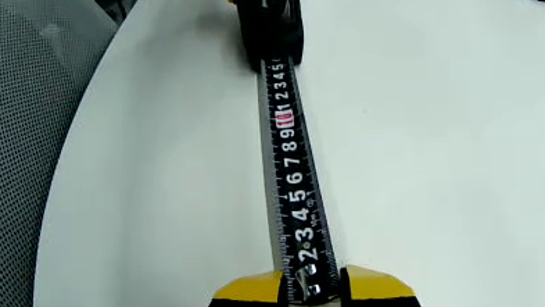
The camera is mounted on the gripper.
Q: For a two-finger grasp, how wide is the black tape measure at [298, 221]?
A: The black tape measure at [298, 221] is roughly 2.5 cm across.
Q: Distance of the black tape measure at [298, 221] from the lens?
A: In this image, the depth of the black tape measure at [298, 221] is roughly 13.4 cm.
